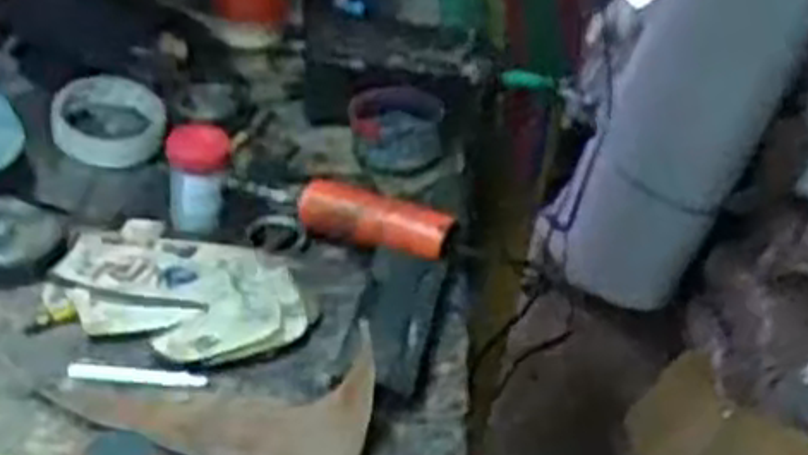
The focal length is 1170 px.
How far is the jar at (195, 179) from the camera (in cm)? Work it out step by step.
Opposite edges: (198, 122), (198, 236)
Physical span ≈ 8.3 cm
Span in the image = 236 - 122 = 114 px
Distance = focal length × physical span / span in the image = 1170 × 8.3 / 114 = 85.2 cm
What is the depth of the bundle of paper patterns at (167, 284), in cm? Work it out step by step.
Opposite edges: (59, 262), (307, 332)
Physical span ≈ 16.7 cm
Span in the image = √((307 - 59)² + (332 - 262)²) = 258 px
Distance = focal length × physical span / span in the image = 1170 × 16.7 / 258 = 75.7 cm
